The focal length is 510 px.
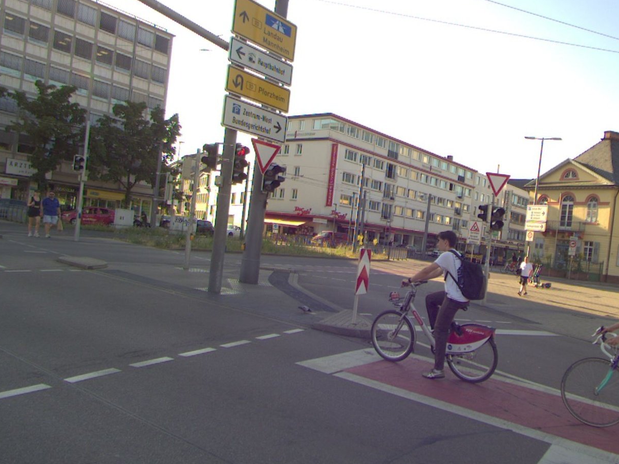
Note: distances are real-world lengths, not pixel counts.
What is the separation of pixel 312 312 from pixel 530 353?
420 centimetres

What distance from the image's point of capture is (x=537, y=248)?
50.7 meters

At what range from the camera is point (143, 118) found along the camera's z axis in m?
49.4

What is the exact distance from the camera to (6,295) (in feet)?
28.6

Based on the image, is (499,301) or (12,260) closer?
(12,260)

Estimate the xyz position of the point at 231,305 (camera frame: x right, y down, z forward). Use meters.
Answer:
(-1.46, 1.37, 10.04)

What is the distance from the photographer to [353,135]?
6668 cm

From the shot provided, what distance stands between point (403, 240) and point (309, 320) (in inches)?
2682

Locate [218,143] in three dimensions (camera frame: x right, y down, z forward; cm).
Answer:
(-196, -189, 1170)

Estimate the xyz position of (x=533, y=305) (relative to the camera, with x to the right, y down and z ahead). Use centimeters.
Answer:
(846, 266, 1809)

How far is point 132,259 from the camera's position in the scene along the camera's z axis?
56.6 feet

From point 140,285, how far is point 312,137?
5516cm

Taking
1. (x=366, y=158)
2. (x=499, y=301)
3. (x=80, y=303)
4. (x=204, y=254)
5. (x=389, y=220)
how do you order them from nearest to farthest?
(x=80, y=303) → (x=499, y=301) → (x=204, y=254) → (x=366, y=158) → (x=389, y=220)

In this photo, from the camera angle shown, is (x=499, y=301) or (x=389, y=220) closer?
(x=499, y=301)

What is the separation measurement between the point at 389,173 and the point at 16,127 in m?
49.8

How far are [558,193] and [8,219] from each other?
46099mm

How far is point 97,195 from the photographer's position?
50.3 metres

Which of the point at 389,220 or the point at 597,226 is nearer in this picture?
the point at 597,226

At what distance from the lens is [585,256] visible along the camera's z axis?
153 ft

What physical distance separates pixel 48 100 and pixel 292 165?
91.4 feet

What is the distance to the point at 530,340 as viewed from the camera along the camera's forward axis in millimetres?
9908

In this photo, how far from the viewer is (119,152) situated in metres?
46.4

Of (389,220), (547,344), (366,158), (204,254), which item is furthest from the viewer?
(389,220)
